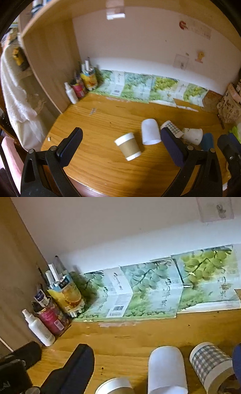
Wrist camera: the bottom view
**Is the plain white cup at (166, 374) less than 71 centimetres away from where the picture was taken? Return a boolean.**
True

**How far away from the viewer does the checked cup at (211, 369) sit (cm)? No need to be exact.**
29

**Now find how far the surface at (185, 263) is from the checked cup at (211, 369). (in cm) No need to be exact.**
29

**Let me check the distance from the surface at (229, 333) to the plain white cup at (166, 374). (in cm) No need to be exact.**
16

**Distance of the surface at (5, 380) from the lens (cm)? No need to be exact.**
12

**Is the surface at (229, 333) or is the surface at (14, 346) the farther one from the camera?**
surface at (14, 346)

